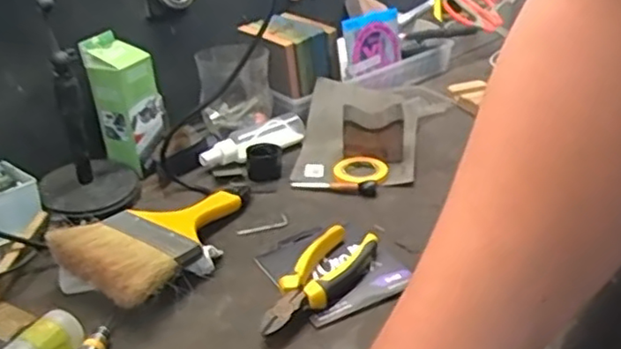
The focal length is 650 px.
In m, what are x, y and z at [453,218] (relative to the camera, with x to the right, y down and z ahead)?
(0.070, 0.021, 0.317)

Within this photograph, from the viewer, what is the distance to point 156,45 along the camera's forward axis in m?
0.806

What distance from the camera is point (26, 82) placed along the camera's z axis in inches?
26.35

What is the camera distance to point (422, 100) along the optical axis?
937mm

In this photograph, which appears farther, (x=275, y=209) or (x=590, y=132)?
(x=275, y=209)

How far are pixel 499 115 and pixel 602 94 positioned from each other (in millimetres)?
46

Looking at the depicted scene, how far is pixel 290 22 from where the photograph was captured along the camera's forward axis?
0.845 metres

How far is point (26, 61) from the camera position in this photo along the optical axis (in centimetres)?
65.2

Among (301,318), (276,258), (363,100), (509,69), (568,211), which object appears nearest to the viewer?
(568,211)

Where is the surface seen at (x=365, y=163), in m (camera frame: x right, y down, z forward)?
(0.065, -0.013, 0.763)

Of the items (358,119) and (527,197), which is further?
(358,119)

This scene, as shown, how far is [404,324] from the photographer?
30.4 centimetres

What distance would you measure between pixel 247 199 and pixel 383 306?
218 mm

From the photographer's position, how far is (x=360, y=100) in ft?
2.787

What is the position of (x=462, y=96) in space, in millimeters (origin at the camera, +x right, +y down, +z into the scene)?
(213, -109, 921)

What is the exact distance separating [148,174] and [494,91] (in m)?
0.512

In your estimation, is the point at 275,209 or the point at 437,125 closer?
the point at 275,209

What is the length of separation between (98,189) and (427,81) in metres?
0.549

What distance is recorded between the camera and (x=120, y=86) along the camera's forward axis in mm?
700

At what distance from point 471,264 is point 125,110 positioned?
515 mm

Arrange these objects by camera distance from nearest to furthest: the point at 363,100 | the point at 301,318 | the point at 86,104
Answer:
the point at 301,318
the point at 86,104
the point at 363,100

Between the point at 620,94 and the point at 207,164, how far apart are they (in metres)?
0.531

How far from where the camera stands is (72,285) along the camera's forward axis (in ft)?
1.829
